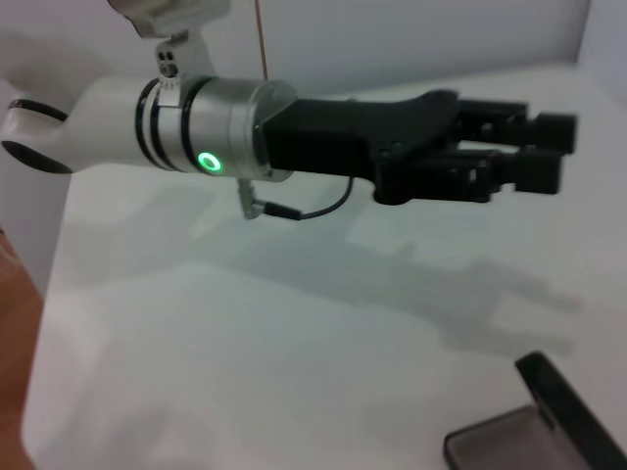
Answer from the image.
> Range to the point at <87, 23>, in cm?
The z-distance from the camera to the point at <87, 23> is 64.1 cm.
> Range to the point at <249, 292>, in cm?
The z-distance from the camera to the point at <249, 292> is 47.4 cm.
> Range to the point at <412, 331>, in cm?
The z-distance from the camera to the point at <412, 331> is 43.7 cm.
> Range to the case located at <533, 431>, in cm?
The z-distance from the camera to the case located at <533, 431> is 36.5 cm.
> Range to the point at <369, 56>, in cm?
The z-distance from the camera to the point at <369, 56> is 69.7 cm.
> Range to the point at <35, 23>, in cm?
The z-distance from the camera to the point at <35, 23> is 63.7 cm.
